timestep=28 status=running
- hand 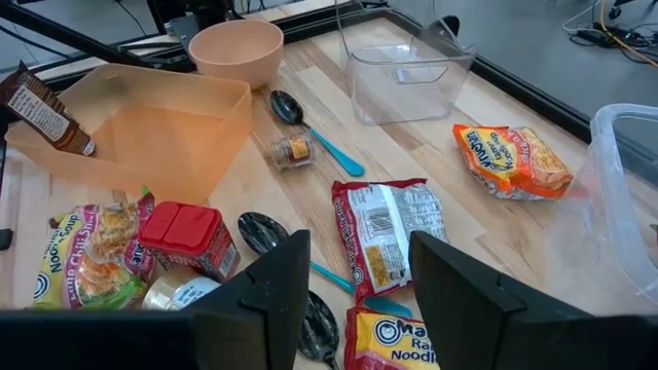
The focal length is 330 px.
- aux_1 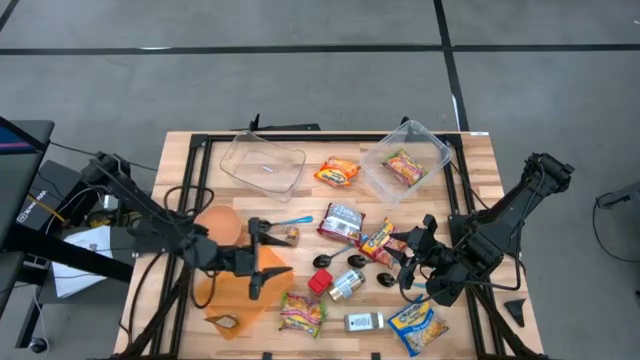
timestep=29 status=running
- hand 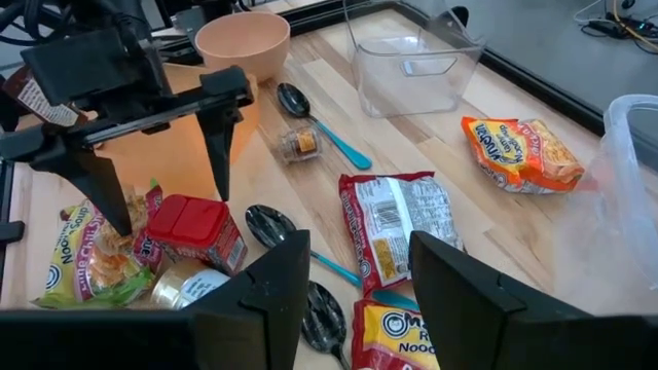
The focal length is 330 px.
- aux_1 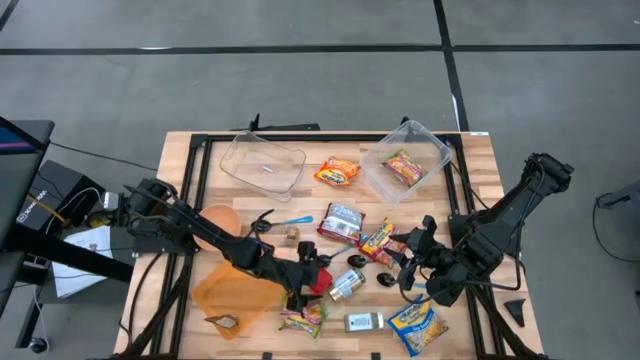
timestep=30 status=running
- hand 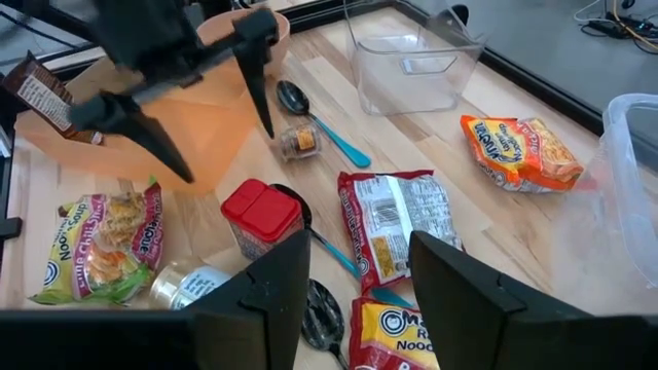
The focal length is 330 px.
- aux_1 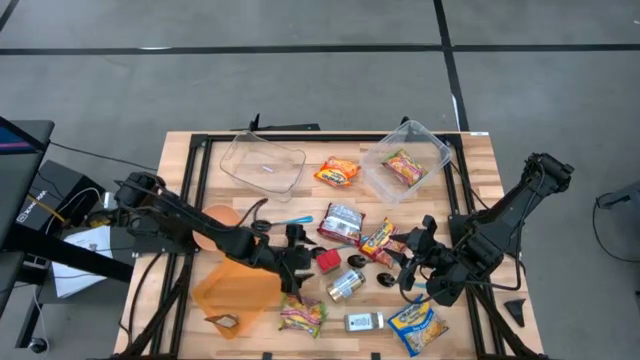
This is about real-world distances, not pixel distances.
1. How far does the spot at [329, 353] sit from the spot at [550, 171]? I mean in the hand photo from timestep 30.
0.303 m
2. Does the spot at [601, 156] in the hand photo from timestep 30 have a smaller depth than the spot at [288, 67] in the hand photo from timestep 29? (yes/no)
yes
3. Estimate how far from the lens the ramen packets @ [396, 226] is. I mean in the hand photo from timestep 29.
0.329 m
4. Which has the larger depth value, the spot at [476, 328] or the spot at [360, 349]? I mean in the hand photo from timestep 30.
the spot at [360, 349]
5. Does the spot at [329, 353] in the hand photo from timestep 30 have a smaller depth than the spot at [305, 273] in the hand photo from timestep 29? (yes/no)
no
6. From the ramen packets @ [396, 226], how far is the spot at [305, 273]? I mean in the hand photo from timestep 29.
0.248 m
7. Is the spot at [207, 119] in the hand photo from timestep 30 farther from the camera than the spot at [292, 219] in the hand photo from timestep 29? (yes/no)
yes
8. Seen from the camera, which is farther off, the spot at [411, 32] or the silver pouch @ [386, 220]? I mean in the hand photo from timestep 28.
the spot at [411, 32]
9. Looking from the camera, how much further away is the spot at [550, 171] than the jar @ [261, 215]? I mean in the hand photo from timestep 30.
0.074 m
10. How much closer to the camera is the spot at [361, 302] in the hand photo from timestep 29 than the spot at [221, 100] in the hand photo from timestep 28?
0.199 m
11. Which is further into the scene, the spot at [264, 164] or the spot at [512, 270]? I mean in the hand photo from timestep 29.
the spot at [264, 164]
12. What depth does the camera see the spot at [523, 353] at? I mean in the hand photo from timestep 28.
0.053 m
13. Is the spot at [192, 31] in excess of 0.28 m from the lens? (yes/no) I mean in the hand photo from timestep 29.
yes
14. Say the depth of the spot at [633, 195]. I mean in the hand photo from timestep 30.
0.213 m
